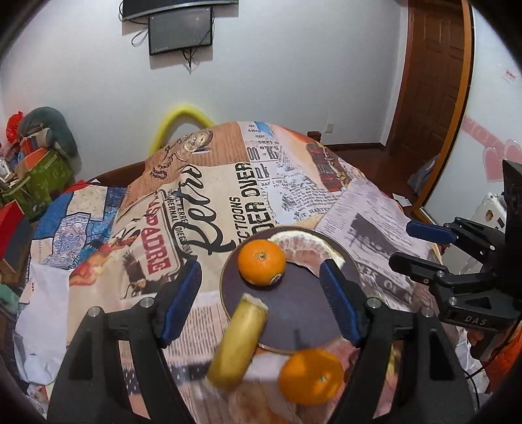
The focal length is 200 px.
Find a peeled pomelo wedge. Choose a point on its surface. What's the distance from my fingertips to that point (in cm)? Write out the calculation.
Where the fingertips would meet: pixel (261, 262), depth ~ 13.1 cm
Peeled pomelo wedge: pixel (305, 249), depth ~ 28.3 cm
Ahead = object depth - fingertip depth = 28.3 - 13.1 = 15.2 cm
Right of the fingertips ~ 6.4 cm
Down from the fingertips ~ 2.2 cm
Distance = sqrt(ahead**2 + right**2 + down**2) = sqrt(15.2**2 + 6.4**2 + 2.2**2) = 16.6 cm
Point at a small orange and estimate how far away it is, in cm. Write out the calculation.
Position in the image: (261, 261)
Edges: (238, 254), (284, 270)
Span in the image = sqrt((284 - 238)**2 + (270 - 254)**2) = 49 px
Real span ~ 6.1 cm
Depth = focal length * real span / span in the image = 200 * 6.1 / 49 = 24.9 cm
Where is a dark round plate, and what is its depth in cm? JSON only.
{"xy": [301, 320], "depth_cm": 22.5}
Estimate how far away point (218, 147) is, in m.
0.532
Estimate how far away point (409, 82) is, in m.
1.306
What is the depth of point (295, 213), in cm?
38.5
